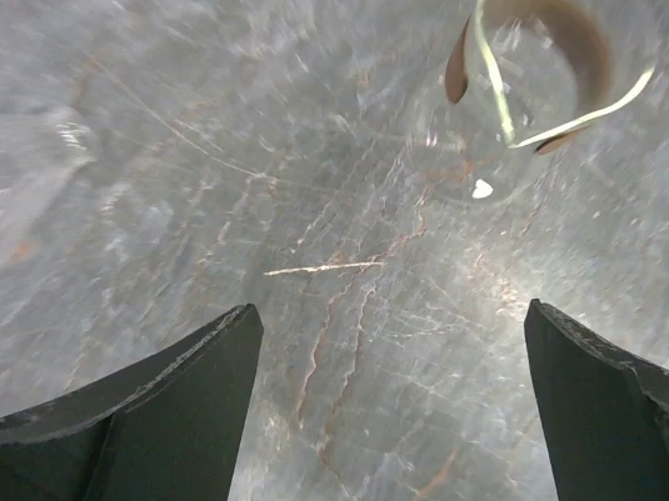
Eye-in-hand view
1. Is the gap between the camera and the surface at (618, 297) smaller than 16 cm? Yes or no?
No.
2. So how far away from us is the surface at (358, 435) in this picture? Answer in a sentence.
It's about 30.7 cm away.
3. How far does the surface at (353, 130) sit from the surface at (274, 69)? Tell me briefly.
About 6.0 cm, straight-line.
4. Is the surface at (335, 245) nearer than 20 cm to the camera or not? Yes or no?
No.
5. How distant is the surface at (358, 435) from the surface at (335, 245)? Answer in a sentence.
I'd say 10.9 cm.
